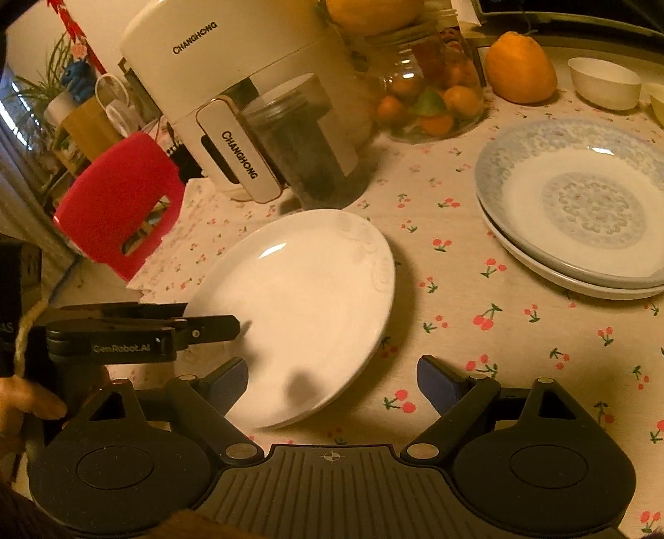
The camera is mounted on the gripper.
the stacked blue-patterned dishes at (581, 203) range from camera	6.1 inches
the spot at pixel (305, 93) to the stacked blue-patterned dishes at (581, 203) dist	8.6 inches
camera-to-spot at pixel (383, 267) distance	7.0 inches
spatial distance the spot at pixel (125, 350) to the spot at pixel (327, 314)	5.0 inches
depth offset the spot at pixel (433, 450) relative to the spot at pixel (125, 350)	-3.4 inches
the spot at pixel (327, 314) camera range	7.8 inches
